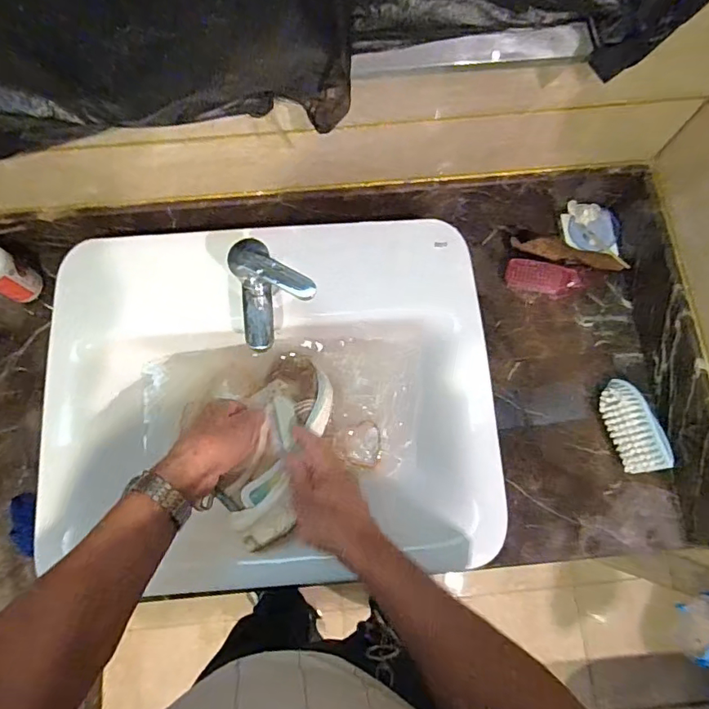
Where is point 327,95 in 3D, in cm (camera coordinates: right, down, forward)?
(-2.6, -25.1, 48.5)

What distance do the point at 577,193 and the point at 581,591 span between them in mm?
1041

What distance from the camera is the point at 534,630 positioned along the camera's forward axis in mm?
1321

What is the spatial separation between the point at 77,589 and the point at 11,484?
1.550ft

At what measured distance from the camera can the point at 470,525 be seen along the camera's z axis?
23.66 inches

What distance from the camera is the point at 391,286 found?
0.696 metres

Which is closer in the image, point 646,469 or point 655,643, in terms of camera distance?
point 646,469

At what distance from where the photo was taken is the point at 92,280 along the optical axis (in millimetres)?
687

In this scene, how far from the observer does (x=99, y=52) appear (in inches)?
16.17

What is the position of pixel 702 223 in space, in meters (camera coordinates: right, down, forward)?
(0.435, -0.164, 0.625)

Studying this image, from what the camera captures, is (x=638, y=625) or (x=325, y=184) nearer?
(x=325, y=184)

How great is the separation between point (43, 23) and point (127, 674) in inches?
56.79

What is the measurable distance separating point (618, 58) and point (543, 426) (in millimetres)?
467

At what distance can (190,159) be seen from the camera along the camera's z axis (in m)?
0.640

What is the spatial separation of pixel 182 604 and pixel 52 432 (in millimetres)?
947

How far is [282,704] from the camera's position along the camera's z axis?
33.4 centimetres

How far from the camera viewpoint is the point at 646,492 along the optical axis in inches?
27.47

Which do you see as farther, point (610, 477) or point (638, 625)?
point (638, 625)

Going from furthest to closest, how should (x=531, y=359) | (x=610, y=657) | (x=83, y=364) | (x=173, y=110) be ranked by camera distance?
(x=610, y=657) > (x=531, y=359) > (x=83, y=364) > (x=173, y=110)

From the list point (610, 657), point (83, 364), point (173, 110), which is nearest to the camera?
point (173, 110)

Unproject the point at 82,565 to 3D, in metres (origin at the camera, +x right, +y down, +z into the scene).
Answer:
(-0.205, 0.159, 0.376)

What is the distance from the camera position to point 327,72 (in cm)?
45.8

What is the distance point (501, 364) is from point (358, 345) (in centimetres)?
22.3
